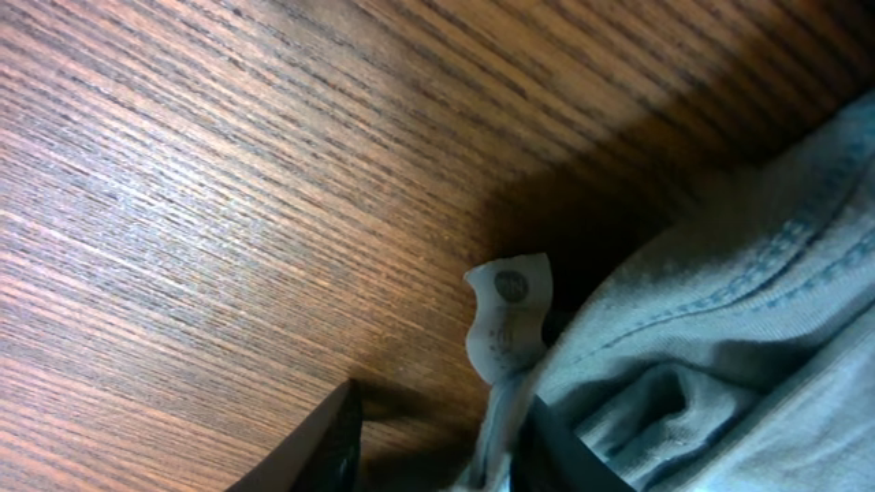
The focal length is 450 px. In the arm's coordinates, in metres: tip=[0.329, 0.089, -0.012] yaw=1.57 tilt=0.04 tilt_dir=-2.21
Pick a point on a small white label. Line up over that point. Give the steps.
Small white label: pixel (505, 308)
Where the gripper would land: (434, 397)
Gap right in the image ≈ 0.014 m
Gap up in the image ≈ 0.025 m
Image right, in the arm's axes = (cos(yaw), sin(yaw)) = (cos(1.57), sin(1.57)) = (0.001, 1.000)
Image up, in the arm's axes = (-sin(yaw), cos(yaw)) = (-1.000, 0.001)
Move = gap right × image right + gap up × image up = 0.014 × (0.001, 1.000) + 0.025 × (-1.000, 0.001) = (-0.025, 0.014) m
Target = tip + move = (0.329, 0.089) + (-0.025, 0.014) = (0.304, 0.103) m
Length of the move = √((-0.025)² + 0.014²) = 0.029 m
Lined up already (within 0.02 m)? 0.029 ≥ 0.02, so no
